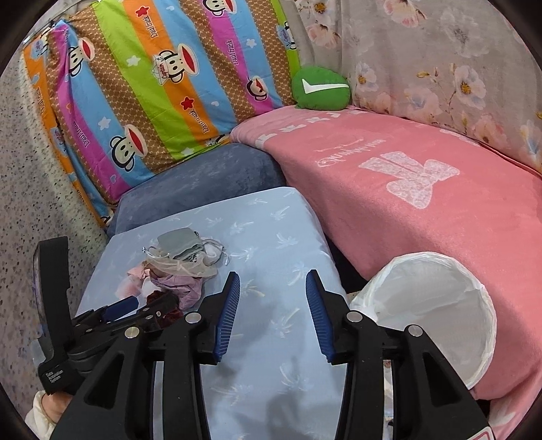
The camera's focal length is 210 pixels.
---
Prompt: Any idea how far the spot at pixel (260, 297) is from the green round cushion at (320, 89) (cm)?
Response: roughly 115.7 centimeters

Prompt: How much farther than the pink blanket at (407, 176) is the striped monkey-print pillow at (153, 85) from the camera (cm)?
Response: Estimated 24.9 centimeters.

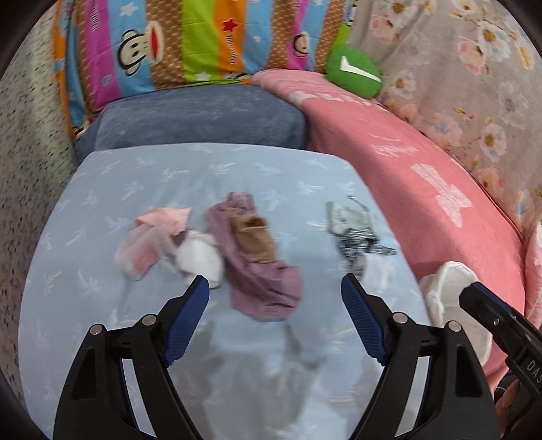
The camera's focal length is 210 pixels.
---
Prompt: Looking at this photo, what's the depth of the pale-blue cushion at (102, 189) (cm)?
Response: The depth is 28.4 centimeters.

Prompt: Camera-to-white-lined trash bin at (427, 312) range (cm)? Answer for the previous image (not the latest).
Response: Close to 33.4 centimeters.

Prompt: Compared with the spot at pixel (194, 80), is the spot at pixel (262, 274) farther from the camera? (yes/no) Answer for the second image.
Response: No

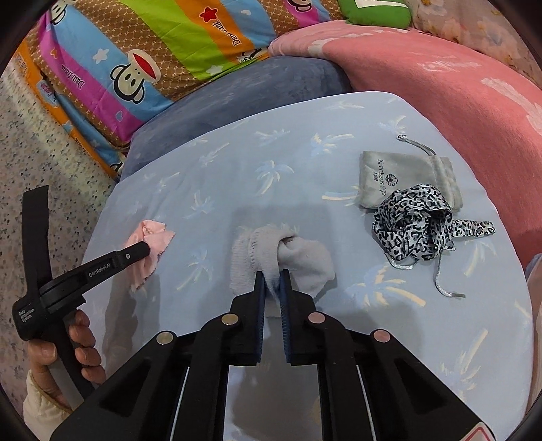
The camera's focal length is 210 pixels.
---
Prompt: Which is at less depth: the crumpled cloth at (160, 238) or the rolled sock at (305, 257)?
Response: That would be the rolled sock.

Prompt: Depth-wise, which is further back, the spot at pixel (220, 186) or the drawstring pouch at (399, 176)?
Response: It's the spot at pixel (220, 186).

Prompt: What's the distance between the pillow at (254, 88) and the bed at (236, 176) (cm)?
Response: Roughly 39.0 centimeters.

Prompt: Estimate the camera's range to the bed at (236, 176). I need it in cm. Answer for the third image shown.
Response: Estimated at 24.1 centimeters.

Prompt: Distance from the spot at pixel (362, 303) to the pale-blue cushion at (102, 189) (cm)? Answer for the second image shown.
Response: My estimate is 42.5 centimeters.

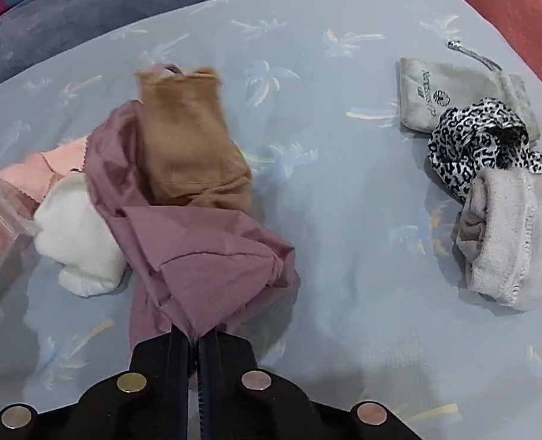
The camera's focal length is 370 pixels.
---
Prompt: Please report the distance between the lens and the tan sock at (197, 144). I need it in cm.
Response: It's roughly 13.1 centimeters from the lens.

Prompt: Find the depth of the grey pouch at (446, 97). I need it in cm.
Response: It's about 22.1 centimeters away.

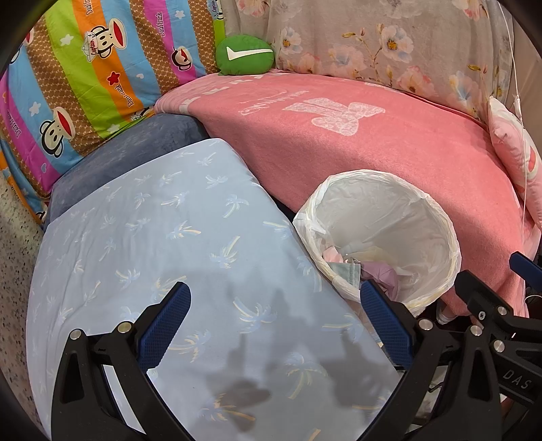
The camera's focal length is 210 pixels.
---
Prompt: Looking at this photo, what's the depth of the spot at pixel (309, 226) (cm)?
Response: Around 26.6 centimeters.

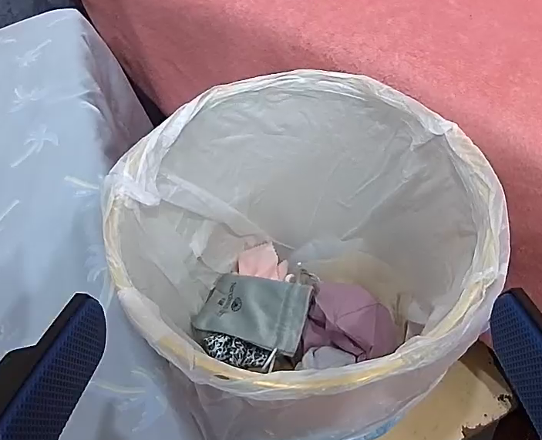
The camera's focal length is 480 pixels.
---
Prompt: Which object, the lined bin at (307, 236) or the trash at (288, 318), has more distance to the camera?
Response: The lined bin.

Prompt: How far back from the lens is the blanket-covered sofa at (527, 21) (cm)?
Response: Roughly 35.5 centimeters.

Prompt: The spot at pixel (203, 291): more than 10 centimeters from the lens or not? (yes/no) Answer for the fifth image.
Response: Yes

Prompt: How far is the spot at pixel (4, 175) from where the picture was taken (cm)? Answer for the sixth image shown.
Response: Maybe 34.8 centimeters.

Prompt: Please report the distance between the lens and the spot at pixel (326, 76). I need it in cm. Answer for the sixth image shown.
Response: 35.8 centimeters, roughly.

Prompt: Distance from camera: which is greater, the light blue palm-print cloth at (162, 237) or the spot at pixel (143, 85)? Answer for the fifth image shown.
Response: My answer is the spot at pixel (143, 85).

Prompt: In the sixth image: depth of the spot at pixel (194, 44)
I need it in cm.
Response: Depth: 49.4 centimeters.

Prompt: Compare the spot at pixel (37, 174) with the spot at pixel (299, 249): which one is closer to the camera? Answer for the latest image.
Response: The spot at pixel (37, 174) is nearer.

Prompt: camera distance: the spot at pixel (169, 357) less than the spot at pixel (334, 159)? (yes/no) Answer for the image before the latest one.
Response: Yes

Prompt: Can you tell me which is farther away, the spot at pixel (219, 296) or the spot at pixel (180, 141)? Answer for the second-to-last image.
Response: The spot at pixel (180, 141) lies farther out.

